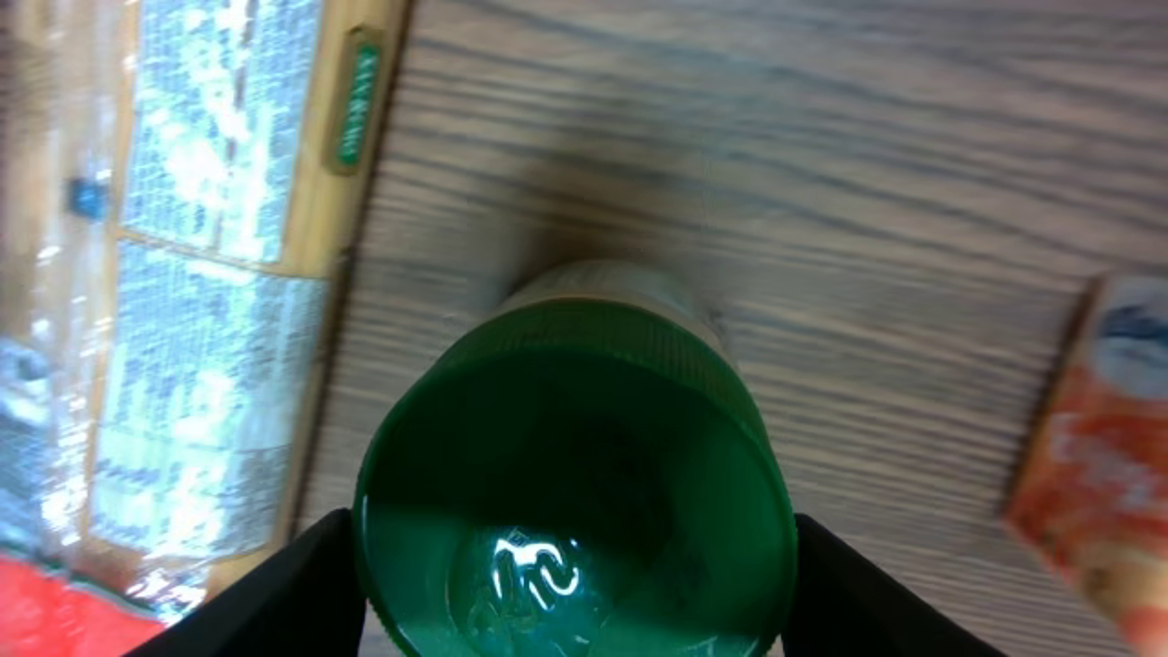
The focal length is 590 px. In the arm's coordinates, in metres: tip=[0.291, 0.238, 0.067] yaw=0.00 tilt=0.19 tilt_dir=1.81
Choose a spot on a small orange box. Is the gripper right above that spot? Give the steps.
Small orange box: pixel (1088, 504)
Spot straight below the gripper: (577, 543)
Error right in the picture ≈ 0.118 m
Error up in the picture ≈ -0.017 m (as if seen from straight overhead; perspective puts the point's pixel above the landing spot)
Picture right, in the arm's axes = (cos(yaw), sin(yaw)) = (cos(0.00), sin(0.00)) = (1.000, 0.000)
Picture up, in the arm's axes = (-sin(yaw), cos(yaw)) = (0.000, 1.000)
Move = error right · picture right + error up · picture up = 0.118 · (1.000, 0.000) + (-0.017) · (0.000, 1.000) = (0.118, -0.017) m
New position = tip + move = (0.291, 0.238) + (0.118, -0.017) = (0.409, 0.221) m
Distance to move = √(0.118² + (-0.017)²) = 0.119 m
Lined up (within 0.02 m)? 0.119 ≥ 0.02, so no
